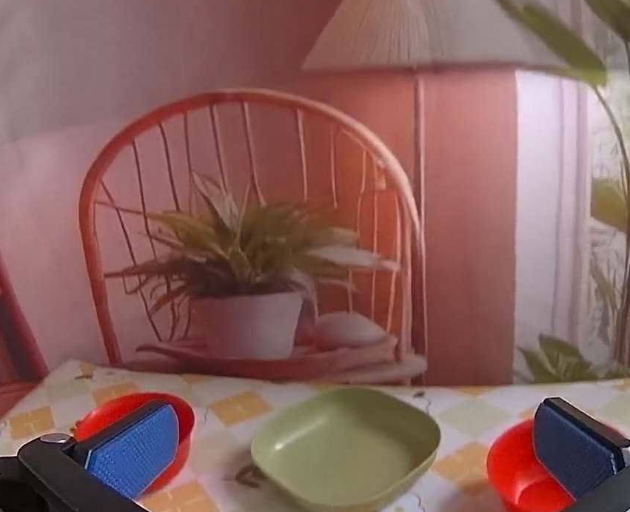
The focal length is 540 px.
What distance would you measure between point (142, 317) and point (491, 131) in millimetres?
490

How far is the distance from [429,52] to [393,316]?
31.9 centimetres

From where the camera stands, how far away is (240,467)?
1.569ft

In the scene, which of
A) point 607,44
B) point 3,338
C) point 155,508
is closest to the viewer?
point 155,508

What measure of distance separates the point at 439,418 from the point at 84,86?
0.523 metres

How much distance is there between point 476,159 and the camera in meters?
0.591

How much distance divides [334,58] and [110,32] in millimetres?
250

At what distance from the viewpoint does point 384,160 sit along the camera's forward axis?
599mm

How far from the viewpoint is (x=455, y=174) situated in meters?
0.600

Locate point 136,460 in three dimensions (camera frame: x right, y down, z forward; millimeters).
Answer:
(-38, 43, 108)

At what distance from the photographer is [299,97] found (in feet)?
1.881

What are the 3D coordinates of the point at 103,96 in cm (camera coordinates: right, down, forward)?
(-24.0, -17.9, 57.7)

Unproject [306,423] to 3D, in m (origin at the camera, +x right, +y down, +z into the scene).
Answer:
(-0.010, 0.159, 0.512)

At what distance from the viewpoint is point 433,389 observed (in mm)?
575

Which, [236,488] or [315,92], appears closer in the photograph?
[236,488]

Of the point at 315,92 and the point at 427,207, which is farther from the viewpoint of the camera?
the point at 427,207

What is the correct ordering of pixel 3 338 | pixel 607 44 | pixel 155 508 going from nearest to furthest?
pixel 155 508
pixel 607 44
pixel 3 338

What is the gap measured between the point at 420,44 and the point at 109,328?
52.9cm

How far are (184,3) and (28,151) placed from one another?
10.18 inches

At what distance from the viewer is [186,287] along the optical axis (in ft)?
2.245

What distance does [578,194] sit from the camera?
0.596 m

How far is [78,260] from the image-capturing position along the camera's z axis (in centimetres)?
66.7

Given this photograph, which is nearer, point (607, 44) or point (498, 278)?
point (607, 44)
